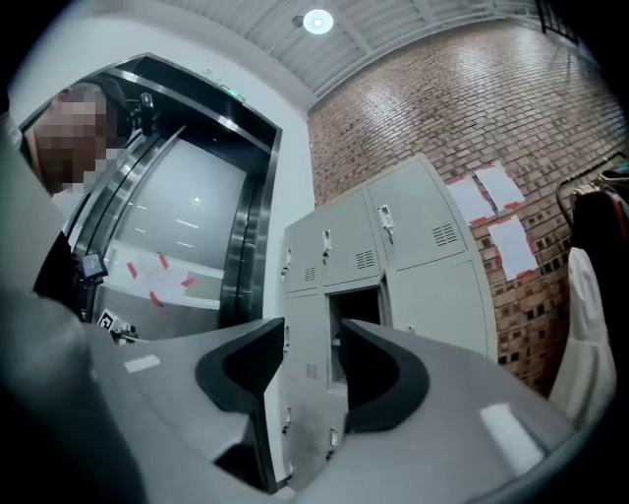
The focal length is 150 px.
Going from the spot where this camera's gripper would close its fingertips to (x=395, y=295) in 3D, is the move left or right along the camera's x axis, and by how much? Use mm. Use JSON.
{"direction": "right", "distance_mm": 261}

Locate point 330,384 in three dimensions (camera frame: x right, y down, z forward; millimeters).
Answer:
(60, 542, 468)

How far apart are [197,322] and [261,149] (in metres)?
1.376

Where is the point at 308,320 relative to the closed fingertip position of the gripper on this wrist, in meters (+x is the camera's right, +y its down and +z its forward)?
(-0.027, 0.279, 0.538)

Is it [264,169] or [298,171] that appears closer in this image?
[264,169]

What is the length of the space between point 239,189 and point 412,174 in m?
1.179

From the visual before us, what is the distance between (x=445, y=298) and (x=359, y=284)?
0.290 m

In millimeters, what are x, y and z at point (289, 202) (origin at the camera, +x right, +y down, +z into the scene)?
(-221, -391, 1217)

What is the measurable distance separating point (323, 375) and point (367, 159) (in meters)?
1.552

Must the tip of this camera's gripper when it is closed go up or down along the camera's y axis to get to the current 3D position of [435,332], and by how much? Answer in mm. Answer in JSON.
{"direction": "down", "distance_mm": 183}

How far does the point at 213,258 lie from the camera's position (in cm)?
80.6

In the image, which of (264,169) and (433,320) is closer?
(433,320)

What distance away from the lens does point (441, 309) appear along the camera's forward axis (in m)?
0.327

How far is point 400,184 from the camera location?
1.713ft

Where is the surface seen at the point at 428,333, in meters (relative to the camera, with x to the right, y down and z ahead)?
(0.323, 0.242, 0.328)

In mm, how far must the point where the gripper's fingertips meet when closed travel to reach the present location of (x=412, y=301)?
429

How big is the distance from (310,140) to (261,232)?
2.014m

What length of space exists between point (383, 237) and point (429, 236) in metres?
0.161

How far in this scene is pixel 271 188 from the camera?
106.9 cm

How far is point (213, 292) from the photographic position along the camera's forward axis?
0.743 meters

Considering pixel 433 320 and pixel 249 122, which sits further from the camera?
pixel 249 122

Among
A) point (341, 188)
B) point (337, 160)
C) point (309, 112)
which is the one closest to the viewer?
point (341, 188)

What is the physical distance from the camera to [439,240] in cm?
38.2

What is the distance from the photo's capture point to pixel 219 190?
952mm

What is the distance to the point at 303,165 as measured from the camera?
163.1 centimetres

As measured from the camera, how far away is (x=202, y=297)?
0.690 metres

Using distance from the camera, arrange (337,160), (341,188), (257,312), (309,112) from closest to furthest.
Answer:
(257,312)
(341,188)
(337,160)
(309,112)
